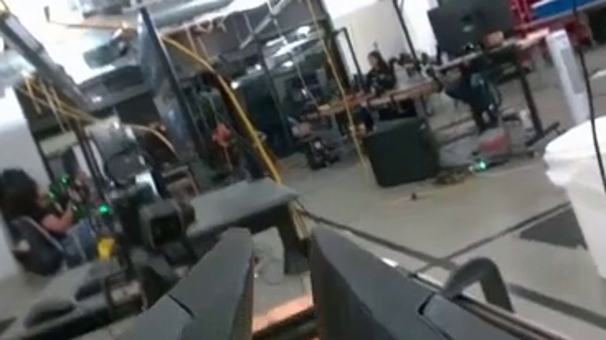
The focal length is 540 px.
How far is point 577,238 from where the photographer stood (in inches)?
111.29

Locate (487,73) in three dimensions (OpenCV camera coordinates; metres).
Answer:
(1.552, -0.824, 4.741)

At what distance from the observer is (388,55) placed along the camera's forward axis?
5.541 meters

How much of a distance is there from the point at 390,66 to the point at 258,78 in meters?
1.350

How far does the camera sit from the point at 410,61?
541.3 cm

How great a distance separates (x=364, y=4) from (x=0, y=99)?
3711 millimetres

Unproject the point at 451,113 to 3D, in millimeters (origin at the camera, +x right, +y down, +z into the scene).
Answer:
(1361, -533, 5162)

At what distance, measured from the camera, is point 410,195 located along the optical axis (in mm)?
4596

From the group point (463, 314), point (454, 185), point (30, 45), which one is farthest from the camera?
point (454, 185)

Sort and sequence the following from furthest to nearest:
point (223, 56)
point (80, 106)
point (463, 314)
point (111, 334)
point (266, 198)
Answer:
point (223, 56) > point (80, 106) > point (266, 198) > point (111, 334) > point (463, 314)

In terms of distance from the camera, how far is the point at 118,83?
5188 mm

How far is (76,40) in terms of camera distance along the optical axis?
5.158 metres

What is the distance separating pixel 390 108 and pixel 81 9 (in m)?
3.054

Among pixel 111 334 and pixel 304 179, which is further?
pixel 304 179

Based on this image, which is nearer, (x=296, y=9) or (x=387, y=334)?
(x=387, y=334)

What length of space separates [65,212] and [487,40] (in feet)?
12.600

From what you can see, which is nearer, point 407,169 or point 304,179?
point 407,169

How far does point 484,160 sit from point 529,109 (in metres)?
0.703

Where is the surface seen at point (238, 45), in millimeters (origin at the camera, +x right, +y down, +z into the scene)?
(-681, -1310, 5566)

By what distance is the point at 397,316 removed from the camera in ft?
0.244

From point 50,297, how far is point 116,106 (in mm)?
4128

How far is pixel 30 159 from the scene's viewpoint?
4909 millimetres

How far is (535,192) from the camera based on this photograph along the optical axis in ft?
12.120
